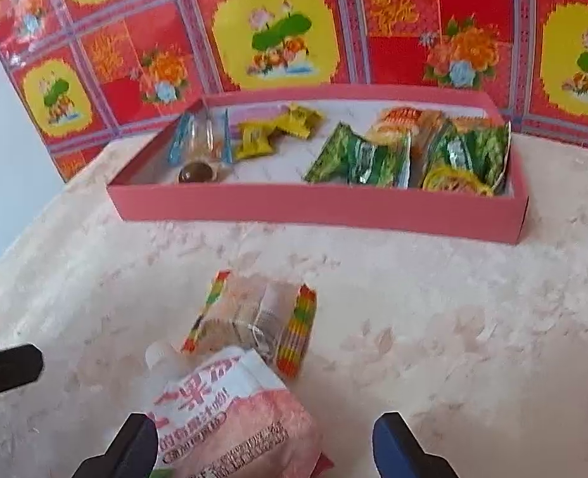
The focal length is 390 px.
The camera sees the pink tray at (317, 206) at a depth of 23 cm.
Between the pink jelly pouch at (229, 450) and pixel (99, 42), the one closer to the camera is the pink jelly pouch at (229, 450).
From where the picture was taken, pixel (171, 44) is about 35 cm away.
